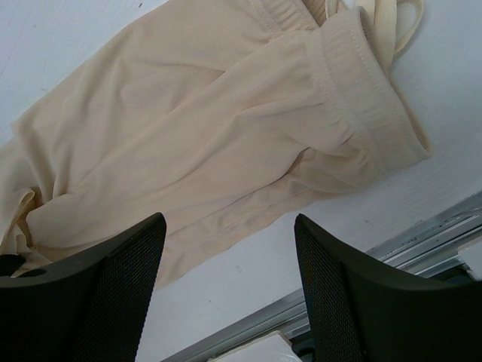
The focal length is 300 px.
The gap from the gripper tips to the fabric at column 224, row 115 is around 0.136 m.
